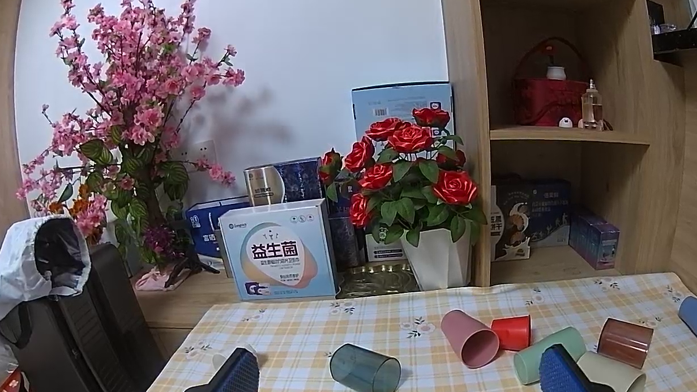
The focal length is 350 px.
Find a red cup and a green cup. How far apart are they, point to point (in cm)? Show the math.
Red cup: at (476, 343), depth ≈ 57.5 cm
Green cup: at (526, 361), depth ≈ 47.3 cm
Offset across the image ≈ 5.6 cm
Depth offset = 57.5 − 47.3 = 10.2 cm
Total distance = √(offset across the image² + depth offset²) = √(5.6² + 10.2²) = 11.6 cm
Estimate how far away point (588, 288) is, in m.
0.73
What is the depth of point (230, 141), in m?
1.01
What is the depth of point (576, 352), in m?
0.47
